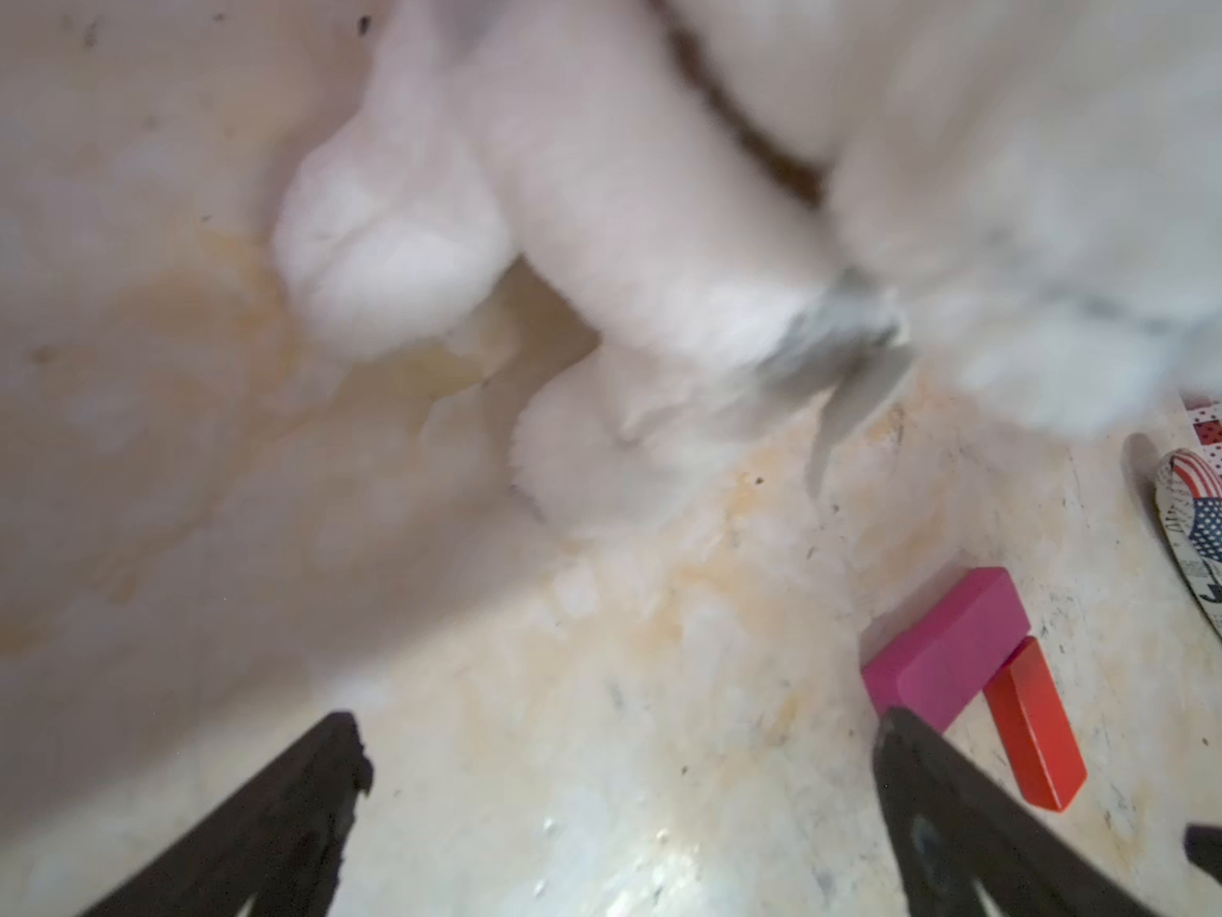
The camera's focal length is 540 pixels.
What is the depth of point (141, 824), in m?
0.11
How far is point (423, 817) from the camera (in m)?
0.14
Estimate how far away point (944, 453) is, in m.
0.26
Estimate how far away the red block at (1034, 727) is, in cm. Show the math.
Physical span ~ 3.0 cm
Endpoints: (1001, 740), (1066, 716)
Apparent span = sqrt((1066 - 1001)**2 + (740 - 716)**2) = 69 px
Distance from the camera = focal length * physical span / apparent span = 540 * 3.0 / 69 = 23.5 cm
